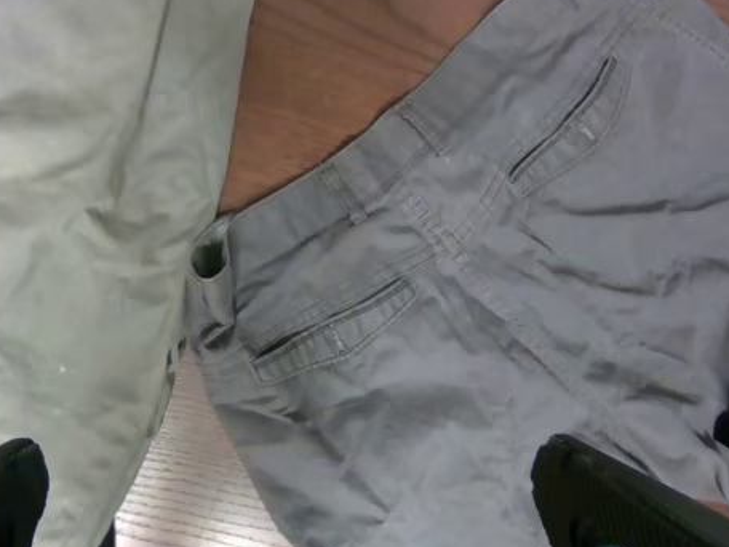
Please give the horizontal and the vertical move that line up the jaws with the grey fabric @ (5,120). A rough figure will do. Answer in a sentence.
Correction is 17cm left and 2cm up.
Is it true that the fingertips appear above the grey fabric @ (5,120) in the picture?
No.
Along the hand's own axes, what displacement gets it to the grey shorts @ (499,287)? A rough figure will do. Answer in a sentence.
Move 16cm right, 11cm down and 29cm forward.
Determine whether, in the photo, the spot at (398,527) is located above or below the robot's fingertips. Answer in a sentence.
The spot at (398,527) appears below the robot's fingertips in the photo.
